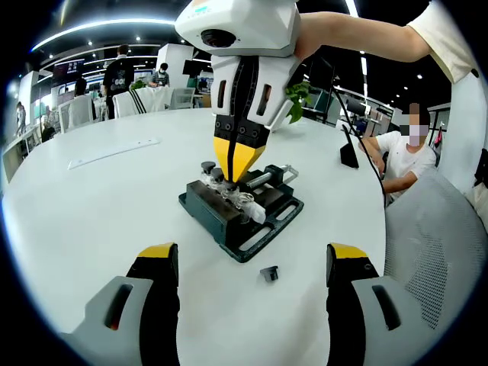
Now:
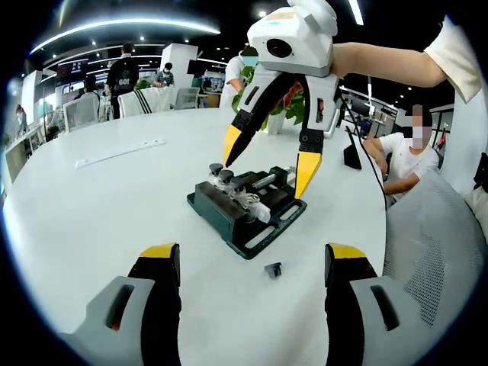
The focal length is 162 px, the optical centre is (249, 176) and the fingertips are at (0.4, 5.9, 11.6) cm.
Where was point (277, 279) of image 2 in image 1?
[274, 283]
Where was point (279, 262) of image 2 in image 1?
[276, 266]
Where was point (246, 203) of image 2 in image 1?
[240, 202]
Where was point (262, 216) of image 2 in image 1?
[257, 216]
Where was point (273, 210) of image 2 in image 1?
[268, 210]
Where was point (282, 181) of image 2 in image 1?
[278, 180]
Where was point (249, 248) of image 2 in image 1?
[244, 251]
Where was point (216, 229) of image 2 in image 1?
[209, 231]
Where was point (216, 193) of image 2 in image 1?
[208, 192]
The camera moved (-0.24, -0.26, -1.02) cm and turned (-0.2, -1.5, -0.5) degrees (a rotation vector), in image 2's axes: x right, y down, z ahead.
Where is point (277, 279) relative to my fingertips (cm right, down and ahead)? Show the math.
Match in image 1: (274, 283)
Lens distortion: too large to triangulate
Estimated depth ≈ 15.1 cm
Right of the camera ≈ 3.1 cm
Down from the camera ≈ 11.6 cm
From the fingertips = (right, down, depth) - fingertips = (3.1, 11.6, 15.1) - (0.4, 5.9, 11.6) = (2.7, 5.7, 3.5) cm
Between the fingers? no
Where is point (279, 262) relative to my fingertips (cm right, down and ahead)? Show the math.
Match in image 1: (276, 266)
Lens distortion: too large to triangulate
Estimated depth ≈ 15.8 cm
Right of the camera ≈ 3.3 cm
Down from the camera ≈ 9.6 cm
From the fingertips = (right, down, depth) - fingertips = (3.3, 9.6, 15.8) - (0.4, 5.9, 11.6) = (2.9, 3.7, 4.2) cm
Between the fingers? no
